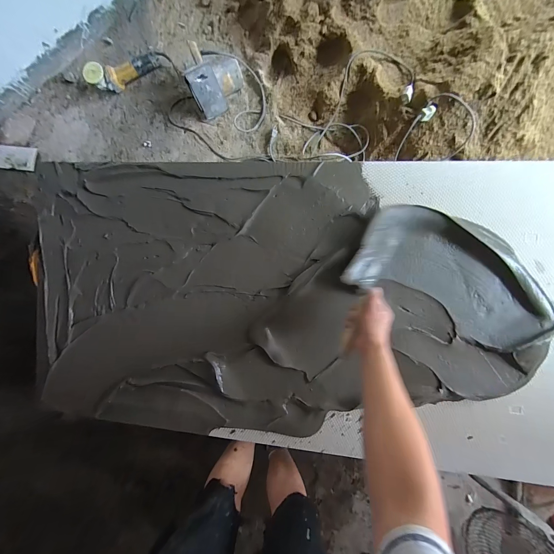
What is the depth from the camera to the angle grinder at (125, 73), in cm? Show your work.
Edge pixels: (82, 76), (160, 65)
Actual size across the line of sight ~ 30.6 cm
Apparent size = sqrt((160 - 82)**2 + (76 - 65)**2) = 79 px
Focal length ~ 260 px
Depth = focal length * actual size / apparent size = 260 * 30.6 / 79 = 100.7 cm
